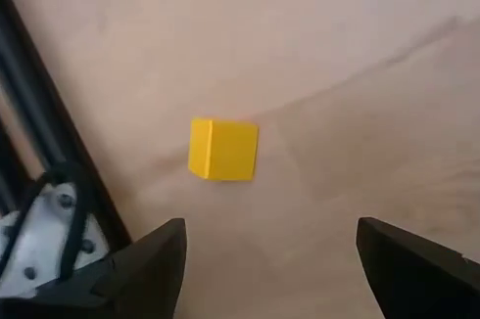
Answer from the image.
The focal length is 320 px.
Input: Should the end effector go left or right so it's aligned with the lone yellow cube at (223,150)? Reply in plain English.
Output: The lone yellow cube at (223,150)? left.
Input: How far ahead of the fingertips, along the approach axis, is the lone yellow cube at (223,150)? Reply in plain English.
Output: Roughly 70 mm.
